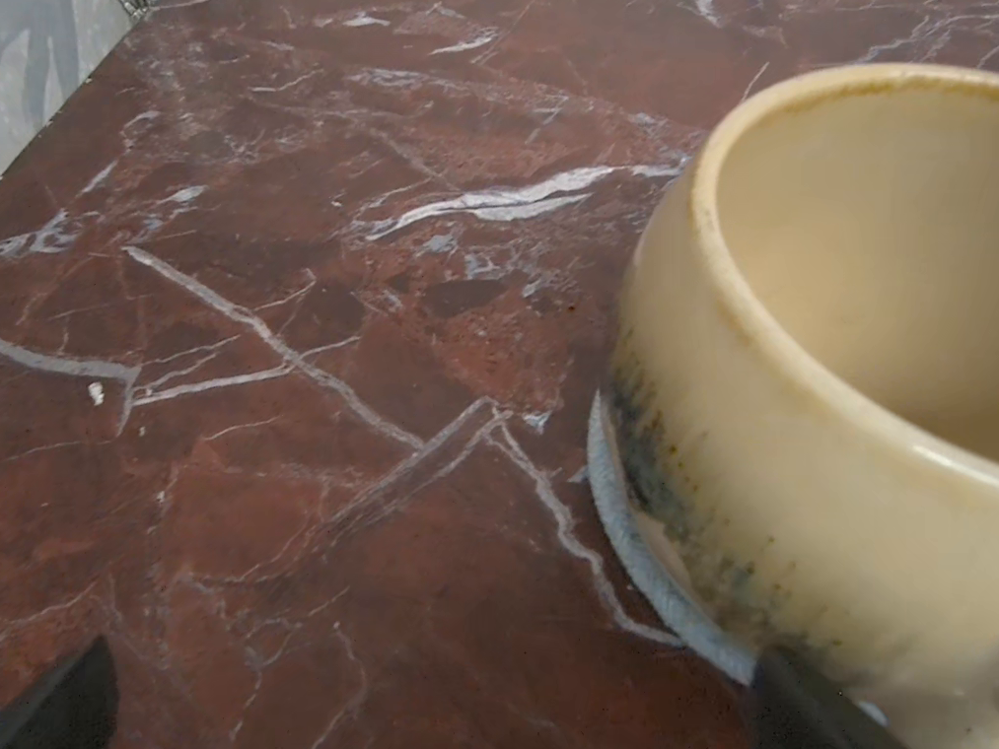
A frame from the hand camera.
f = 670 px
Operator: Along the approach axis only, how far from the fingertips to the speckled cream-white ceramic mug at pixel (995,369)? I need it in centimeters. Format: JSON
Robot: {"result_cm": 5.6}
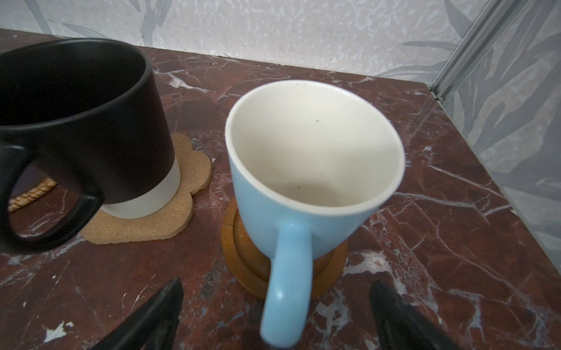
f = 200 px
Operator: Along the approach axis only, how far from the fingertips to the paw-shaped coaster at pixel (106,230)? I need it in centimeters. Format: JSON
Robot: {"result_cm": 6.8}
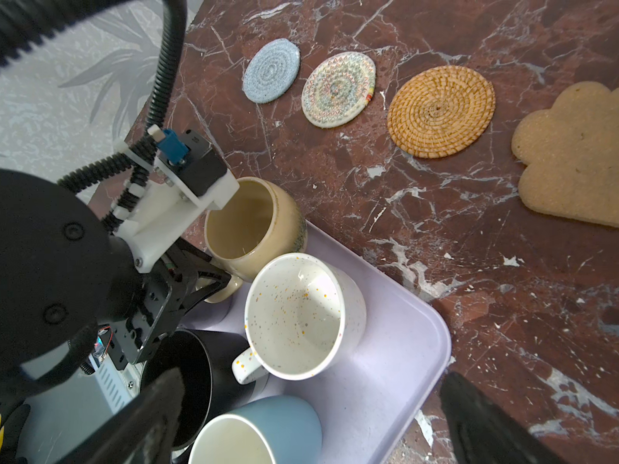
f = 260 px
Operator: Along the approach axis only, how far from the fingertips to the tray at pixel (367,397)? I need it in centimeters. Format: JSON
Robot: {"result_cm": 9.7}
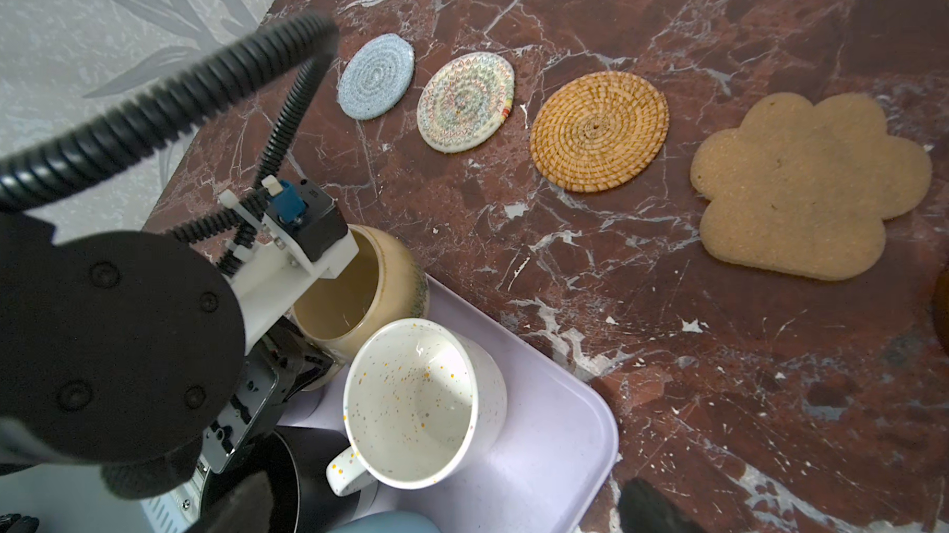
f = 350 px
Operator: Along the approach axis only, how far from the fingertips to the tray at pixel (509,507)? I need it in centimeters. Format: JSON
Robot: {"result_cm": 10.1}
